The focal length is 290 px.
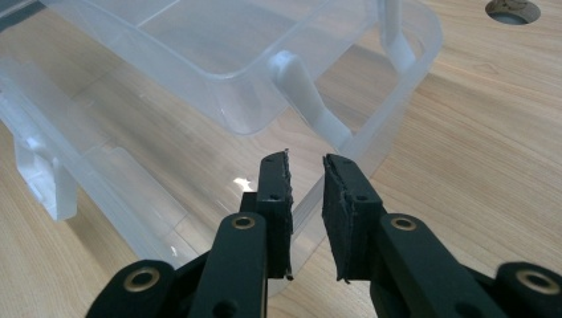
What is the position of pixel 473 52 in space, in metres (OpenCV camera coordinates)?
(0.190, -0.105, 0.281)

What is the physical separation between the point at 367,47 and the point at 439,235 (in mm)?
203

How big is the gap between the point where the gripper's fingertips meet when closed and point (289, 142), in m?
0.138

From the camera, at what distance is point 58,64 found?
1.160 feet

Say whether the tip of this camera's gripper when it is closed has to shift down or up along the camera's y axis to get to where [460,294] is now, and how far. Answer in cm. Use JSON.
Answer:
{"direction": "down", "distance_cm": 1.7}

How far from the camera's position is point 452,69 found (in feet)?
0.893

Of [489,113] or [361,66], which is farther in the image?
[361,66]

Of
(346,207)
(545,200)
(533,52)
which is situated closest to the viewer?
(346,207)

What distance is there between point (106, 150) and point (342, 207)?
0.261 meters

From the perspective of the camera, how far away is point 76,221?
0.231 meters

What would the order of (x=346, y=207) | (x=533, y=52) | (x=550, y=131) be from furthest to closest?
(x=533, y=52) → (x=550, y=131) → (x=346, y=207)

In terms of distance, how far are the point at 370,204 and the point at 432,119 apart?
0.206 meters

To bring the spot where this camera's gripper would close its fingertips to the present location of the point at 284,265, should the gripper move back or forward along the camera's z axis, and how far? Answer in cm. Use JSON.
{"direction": "back", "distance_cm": 3.1}

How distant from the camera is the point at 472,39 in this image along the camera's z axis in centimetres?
29.0

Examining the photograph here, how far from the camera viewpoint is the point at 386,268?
6.8cm

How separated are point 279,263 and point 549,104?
284 millimetres

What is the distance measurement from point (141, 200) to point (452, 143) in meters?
0.256

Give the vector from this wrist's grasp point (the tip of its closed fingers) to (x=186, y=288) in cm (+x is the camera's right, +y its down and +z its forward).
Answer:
(-3.0, 2.2, -4.9)

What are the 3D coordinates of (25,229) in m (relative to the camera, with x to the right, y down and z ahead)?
(-0.207, 0.058, 0.232)

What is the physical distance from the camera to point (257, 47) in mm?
313

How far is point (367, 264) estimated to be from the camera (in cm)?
7.8

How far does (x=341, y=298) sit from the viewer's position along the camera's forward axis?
18.0cm

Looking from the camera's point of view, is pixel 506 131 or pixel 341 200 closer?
pixel 341 200

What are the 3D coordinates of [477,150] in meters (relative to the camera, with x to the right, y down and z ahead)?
(0.154, -0.007, 0.224)

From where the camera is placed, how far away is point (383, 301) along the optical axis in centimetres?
6.7

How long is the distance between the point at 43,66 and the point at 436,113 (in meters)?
0.450

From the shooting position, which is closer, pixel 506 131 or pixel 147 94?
pixel 506 131
